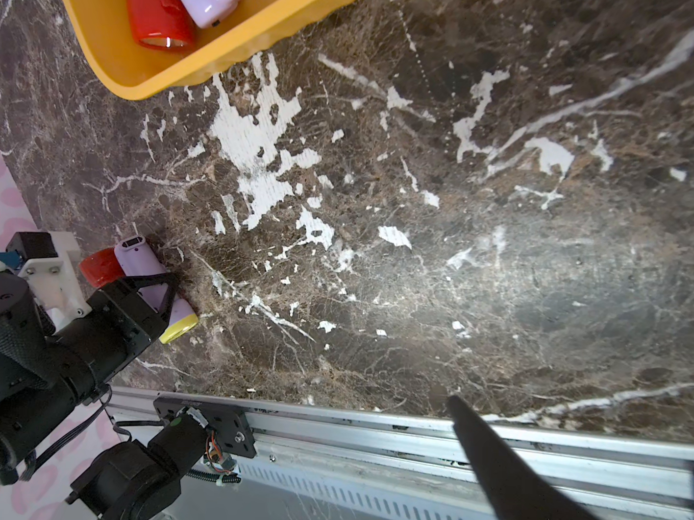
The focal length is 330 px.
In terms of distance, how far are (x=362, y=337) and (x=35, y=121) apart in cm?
52.4

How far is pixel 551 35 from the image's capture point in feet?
0.609

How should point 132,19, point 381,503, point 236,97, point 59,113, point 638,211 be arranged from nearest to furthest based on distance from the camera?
1. point 638,211
2. point 132,19
3. point 236,97
4. point 381,503
5. point 59,113

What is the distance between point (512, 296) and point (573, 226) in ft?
0.180

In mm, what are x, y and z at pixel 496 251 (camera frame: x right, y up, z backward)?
(101, 5, -227)

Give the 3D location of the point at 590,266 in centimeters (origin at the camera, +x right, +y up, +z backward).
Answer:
(15.0, -0.3, -20.9)

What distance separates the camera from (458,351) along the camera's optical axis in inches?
10.04

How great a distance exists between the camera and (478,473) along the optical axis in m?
0.076

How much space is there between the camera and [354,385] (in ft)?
1.022

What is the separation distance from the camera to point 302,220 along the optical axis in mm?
282

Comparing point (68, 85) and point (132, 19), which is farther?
point (68, 85)

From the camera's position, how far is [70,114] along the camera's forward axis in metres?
0.394

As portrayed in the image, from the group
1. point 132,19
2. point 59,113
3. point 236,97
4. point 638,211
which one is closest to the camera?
point 638,211

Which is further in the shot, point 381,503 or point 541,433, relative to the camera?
point 381,503

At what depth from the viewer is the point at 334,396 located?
32.6 centimetres

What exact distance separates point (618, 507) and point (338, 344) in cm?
22.0

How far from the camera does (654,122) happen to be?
7.02 inches

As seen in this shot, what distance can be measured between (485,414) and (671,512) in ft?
0.372

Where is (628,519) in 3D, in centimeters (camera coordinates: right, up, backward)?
(18.6, -16.0, -22.8)

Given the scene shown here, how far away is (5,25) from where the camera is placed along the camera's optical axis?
413 millimetres

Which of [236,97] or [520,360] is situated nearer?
[520,360]

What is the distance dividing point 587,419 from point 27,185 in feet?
2.410

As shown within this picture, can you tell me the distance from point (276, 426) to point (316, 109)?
0.319 m
